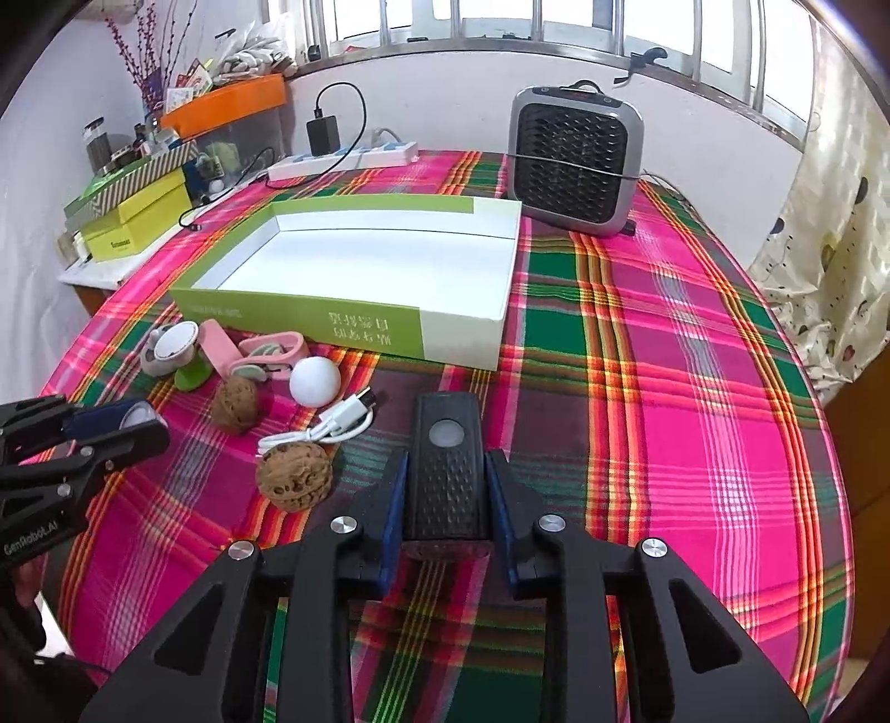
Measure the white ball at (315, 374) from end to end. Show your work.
Real size ≈ 2.5 cm
Endpoints: (315, 356), (315, 409)
Apparent size = 409 - 356 = 53 px
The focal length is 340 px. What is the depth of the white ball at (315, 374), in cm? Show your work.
Distance from the camera = focal length * real size / apparent size = 340 * 2.5 / 53 = 16.0 cm
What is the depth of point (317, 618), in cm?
4.8
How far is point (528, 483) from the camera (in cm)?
13.4
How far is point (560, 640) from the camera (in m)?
0.044
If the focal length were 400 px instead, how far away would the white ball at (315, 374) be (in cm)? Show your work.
Distance from the camera = focal length * real size / apparent size = 400 * 2.5 / 53 = 18.9 cm
